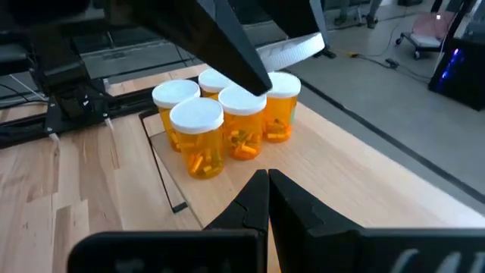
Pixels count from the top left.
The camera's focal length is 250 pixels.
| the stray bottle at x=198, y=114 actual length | 7 centimetres |
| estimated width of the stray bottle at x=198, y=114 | 4 centimetres |
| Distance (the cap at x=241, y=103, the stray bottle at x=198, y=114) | 4 centimetres |
